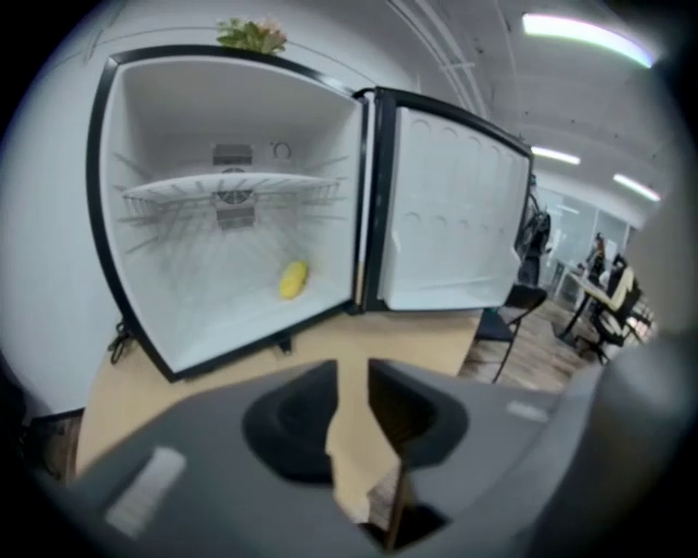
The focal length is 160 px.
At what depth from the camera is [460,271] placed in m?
0.343

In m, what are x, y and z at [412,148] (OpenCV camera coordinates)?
(0.111, -0.234, 0.235)

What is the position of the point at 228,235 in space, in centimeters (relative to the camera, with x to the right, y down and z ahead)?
(-28.3, -10.3, 32.5)

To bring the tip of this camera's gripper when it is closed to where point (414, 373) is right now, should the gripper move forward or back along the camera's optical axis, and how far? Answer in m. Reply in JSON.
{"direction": "back", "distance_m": 0.039}

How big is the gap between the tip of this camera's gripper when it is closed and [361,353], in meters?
0.209

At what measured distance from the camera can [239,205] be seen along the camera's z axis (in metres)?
0.319

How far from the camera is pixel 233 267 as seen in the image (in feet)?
1.165

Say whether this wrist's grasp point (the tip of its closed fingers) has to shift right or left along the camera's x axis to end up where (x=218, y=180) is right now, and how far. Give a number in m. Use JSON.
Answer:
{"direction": "left", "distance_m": 0.194}

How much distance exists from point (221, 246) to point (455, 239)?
52.2cm

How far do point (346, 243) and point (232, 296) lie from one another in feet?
0.980

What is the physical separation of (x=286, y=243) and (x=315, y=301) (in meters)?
0.197

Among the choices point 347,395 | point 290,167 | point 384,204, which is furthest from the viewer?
point 290,167

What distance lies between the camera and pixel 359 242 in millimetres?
331

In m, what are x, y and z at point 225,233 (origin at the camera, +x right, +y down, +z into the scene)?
(-0.287, -0.107, 0.318)

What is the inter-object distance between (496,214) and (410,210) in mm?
220

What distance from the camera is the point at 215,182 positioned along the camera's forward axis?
184 mm

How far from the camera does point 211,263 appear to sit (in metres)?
0.313

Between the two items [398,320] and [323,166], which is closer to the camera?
[323,166]

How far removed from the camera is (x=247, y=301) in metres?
0.336

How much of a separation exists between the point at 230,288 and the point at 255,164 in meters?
0.307

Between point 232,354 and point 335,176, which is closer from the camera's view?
point 232,354

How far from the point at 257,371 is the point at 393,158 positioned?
432 mm

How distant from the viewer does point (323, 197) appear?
345 mm

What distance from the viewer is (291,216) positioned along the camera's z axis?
0.418 metres

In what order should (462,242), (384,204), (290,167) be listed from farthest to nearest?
(290,167) → (462,242) → (384,204)

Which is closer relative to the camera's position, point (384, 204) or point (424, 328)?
point (384, 204)

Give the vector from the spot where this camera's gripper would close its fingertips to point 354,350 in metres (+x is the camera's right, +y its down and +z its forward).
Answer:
(0.002, 0.084, 0.196)
